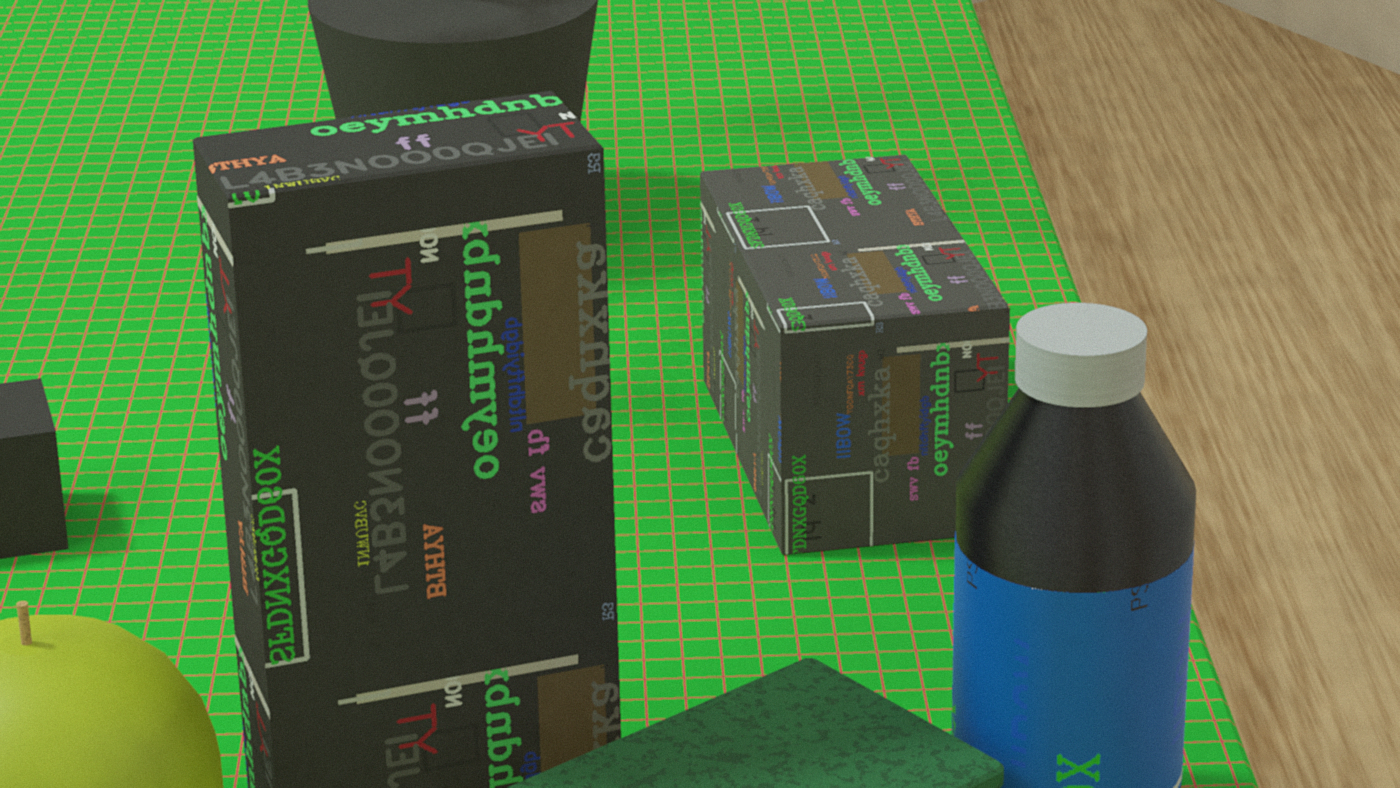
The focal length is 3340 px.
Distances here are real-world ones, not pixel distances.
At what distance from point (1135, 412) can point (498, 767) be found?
0.589 feet

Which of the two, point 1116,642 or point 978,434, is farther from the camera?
point 978,434

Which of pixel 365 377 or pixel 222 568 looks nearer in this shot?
pixel 365 377

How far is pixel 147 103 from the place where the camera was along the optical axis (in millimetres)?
1314

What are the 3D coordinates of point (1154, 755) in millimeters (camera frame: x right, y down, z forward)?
(108, 86, 797)

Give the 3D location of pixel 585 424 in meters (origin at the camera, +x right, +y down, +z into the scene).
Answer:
(-0.027, 0.007, 0.788)

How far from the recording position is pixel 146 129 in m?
1.288

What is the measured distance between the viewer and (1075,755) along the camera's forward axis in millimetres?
789

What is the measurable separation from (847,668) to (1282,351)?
248.7 cm

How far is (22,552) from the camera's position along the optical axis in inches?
38.08

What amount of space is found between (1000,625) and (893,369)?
17.1 cm

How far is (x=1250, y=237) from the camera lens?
3.595m

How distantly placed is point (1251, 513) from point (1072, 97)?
3.599 feet

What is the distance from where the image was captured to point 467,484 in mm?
784

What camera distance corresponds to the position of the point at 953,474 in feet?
3.146

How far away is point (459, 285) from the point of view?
76.3 cm

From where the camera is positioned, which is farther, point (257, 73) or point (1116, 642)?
point (257, 73)
